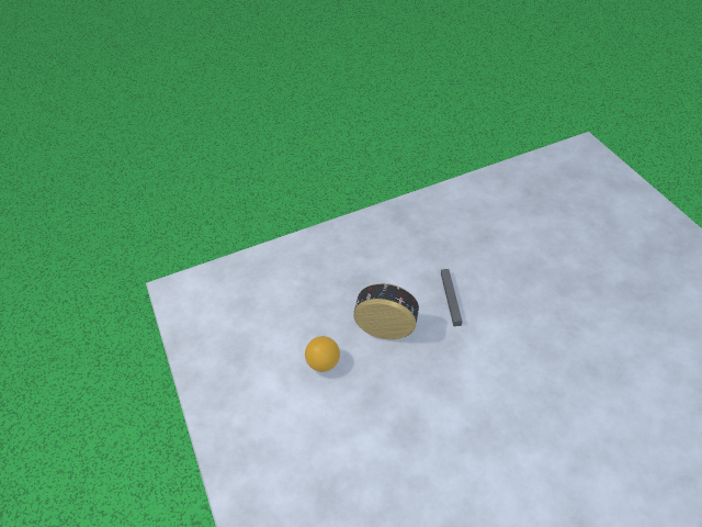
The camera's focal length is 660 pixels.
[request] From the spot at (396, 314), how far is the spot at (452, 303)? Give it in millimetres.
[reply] 111mm
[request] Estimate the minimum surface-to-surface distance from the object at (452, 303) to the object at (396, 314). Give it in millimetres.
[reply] 53mm
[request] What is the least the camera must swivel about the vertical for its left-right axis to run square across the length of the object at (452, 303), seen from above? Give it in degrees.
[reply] 1°
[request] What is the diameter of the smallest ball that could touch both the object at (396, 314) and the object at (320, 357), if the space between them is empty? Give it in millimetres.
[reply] 40mm
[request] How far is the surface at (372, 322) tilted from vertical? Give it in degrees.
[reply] 0°
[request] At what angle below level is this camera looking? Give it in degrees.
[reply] 47°
